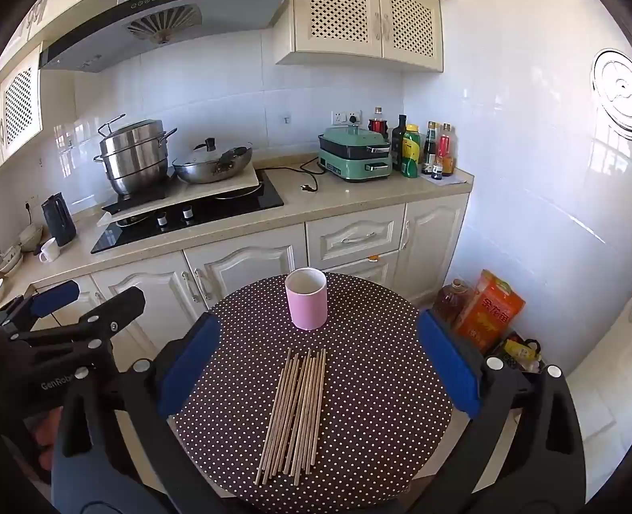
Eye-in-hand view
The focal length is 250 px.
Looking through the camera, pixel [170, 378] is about 0.07 meters away.
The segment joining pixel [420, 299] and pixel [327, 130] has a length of 1.04 meters.
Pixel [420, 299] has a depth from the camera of 1.33 meters.
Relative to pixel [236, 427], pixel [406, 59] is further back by 0.43 meters.
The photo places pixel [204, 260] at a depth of 0.74 meters.
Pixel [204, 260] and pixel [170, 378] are 0.73 meters apart.
